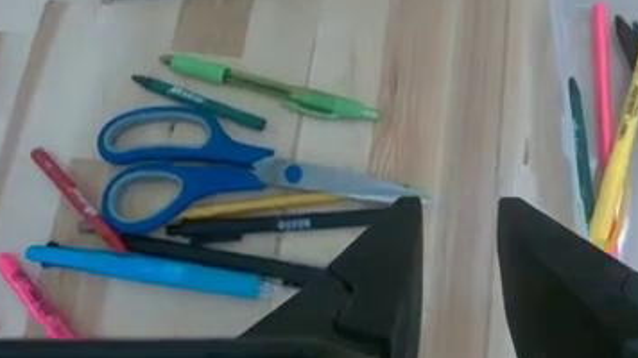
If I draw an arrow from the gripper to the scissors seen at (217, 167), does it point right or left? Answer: left
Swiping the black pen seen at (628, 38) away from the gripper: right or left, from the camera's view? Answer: right
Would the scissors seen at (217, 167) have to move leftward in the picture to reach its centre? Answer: no
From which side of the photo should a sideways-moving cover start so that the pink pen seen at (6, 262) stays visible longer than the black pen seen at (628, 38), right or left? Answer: right
